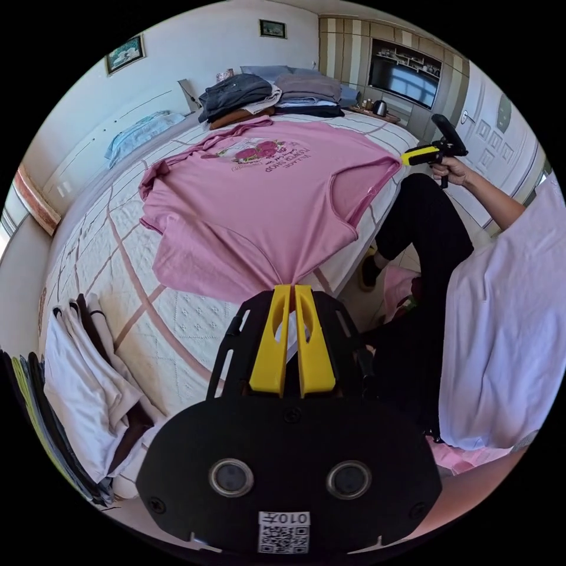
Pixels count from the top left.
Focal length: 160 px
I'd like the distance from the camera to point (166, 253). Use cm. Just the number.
19.2

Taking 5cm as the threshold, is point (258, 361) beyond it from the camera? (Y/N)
Y

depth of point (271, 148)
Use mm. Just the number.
322

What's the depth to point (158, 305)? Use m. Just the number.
0.185

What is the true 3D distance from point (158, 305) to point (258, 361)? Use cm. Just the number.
19.6

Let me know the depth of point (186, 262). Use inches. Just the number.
7.5

